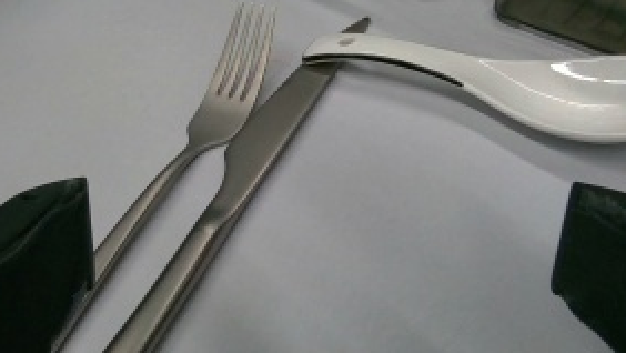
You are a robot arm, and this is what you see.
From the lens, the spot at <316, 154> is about 17.6 cm away.
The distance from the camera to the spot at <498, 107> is 17.0 cm.
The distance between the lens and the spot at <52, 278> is 6.7 cm.
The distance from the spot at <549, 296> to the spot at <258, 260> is 8.2 cm.
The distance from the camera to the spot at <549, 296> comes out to 13.7 cm.
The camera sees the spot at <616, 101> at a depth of 16.4 cm.
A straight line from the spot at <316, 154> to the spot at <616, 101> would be 10.0 cm long.
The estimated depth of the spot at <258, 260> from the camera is 15.2 cm.
